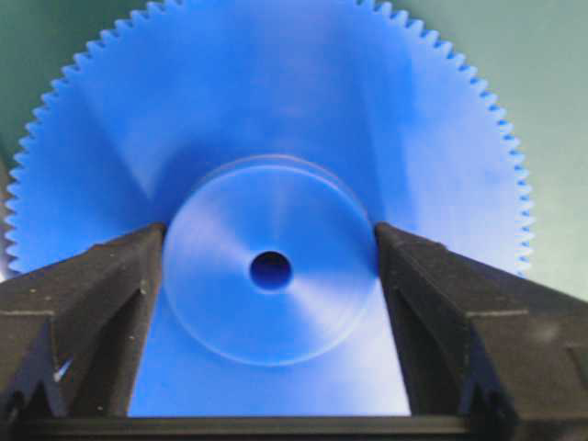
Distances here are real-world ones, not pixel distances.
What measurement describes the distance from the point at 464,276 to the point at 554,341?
0.028 meters

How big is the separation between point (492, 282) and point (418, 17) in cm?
9.9

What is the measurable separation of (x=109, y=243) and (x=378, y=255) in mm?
70

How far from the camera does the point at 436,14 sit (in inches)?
6.94

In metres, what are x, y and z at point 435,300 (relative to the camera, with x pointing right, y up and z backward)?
(0.029, -0.016, -0.112)

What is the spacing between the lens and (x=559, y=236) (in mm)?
197

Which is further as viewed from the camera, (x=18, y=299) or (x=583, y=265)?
(x=583, y=265)

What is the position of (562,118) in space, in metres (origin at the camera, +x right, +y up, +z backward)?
(0.089, 0.031, -0.186)

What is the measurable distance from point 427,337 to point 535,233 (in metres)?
0.085

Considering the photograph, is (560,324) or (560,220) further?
(560,220)

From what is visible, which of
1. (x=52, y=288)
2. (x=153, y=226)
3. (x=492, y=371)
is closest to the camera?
(x=492, y=371)

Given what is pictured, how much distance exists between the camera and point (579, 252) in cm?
19.8

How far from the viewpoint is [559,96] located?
18.4 centimetres

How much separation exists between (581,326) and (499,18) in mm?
119

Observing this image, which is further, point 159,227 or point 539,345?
point 159,227

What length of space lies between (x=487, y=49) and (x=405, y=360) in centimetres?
10.2

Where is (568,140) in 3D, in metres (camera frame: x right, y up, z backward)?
(0.092, 0.025, -0.187)

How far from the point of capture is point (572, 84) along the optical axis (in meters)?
0.183

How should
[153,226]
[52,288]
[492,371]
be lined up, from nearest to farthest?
[492,371]
[52,288]
[153,226]

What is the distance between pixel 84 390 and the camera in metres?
0.126

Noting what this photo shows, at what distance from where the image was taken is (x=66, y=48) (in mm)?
185

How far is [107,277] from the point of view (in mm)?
125

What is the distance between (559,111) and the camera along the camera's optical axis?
0.185m
